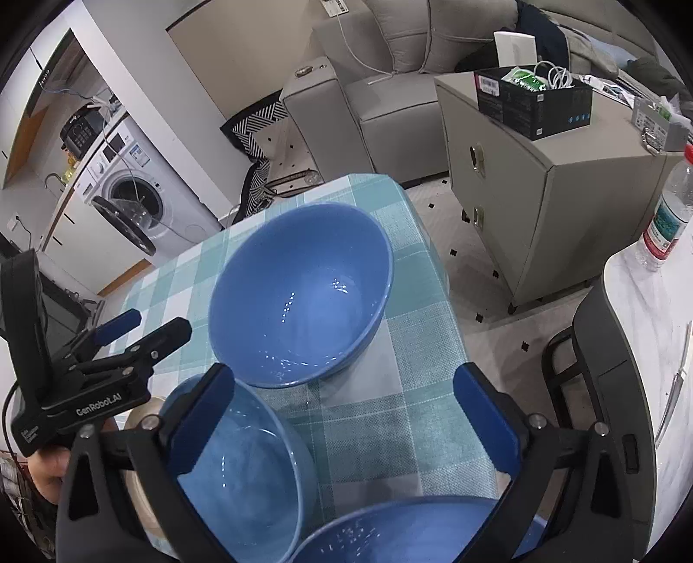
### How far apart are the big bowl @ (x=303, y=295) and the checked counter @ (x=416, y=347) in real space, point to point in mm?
127 mm

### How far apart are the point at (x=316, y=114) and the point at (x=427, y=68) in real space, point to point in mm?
612 mm

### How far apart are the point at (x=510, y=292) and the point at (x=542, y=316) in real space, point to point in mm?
177 mm

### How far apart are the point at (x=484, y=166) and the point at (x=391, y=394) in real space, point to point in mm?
471 mm

